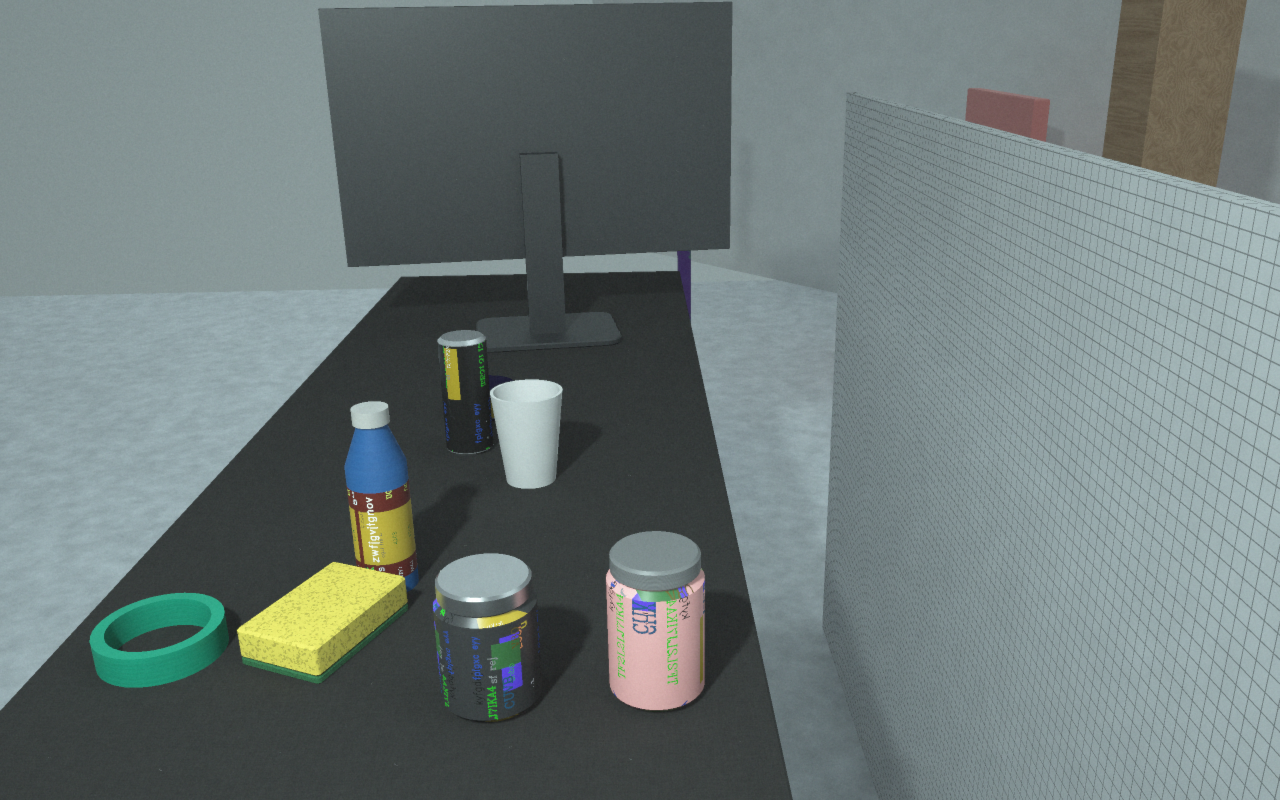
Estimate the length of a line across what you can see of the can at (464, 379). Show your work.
Actual size ~ 14.1 cm
Endpoints: (460, 330), (471, 455)
Size in the image = sqrt((471 - 460)**2 + (455 - 330)**2) = 125 px
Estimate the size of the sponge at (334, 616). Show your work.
Actual size ~ 12.2 cm
Endpoints: (260, 668), (394, 575)
Size in the image = sqrt((394 - 260)**2 + (668 - 575)**2) = 163 px
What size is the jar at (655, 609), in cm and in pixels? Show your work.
Actual size ~ 12.3 cm
Endpoints: (655, 531), (655, 711)
Size in the image = 711 - 531 = 180 px
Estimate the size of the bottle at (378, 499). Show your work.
Actual size ~ 14.5 cm
Endpoints: (368, 402), (387, 572)
Size in the image = sqrt((387 - 368)**2 + (572 - 402)**2) = 171 px
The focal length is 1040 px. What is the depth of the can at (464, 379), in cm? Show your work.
Depth = focal length * actual size / size in the image = 1040 * 14.1 / 125 = 117.3 cm
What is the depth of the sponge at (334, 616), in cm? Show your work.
Depth = focal length * actual size / size in the image = 1040 * 12.2 / 163 = 77.8 cm
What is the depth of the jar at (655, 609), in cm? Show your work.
Depth = focal length * actual size / size in the image = 1040 * 12.3 / 180 = 71.1 cm
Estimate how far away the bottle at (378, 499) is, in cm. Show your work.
Depth = focal length * actual size / size in the image = 1040 * 14.5 / 171 = 88.2 cm
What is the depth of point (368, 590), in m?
0.827
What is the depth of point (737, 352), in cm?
432.1
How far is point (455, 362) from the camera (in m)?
1.127
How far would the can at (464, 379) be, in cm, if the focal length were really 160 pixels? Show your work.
Depth = focal length * actual size / size in the image = 160 * 14.1 / 125 = 18.0 cm
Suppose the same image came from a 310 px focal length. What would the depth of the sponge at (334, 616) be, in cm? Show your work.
Depth = focal length * actual size / size in the image = 310 * 12.2 / 163 = 23.2 cm
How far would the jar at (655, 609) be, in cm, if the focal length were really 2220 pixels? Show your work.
Depth = focal length * actual size / size in the image = 2220 * 12.3 / 180 = 151.7 cm
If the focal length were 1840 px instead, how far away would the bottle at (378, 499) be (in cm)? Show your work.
Depth = focal length * actual size / size in the image = 1840 * 14.5 / 171 = 156.0 cm
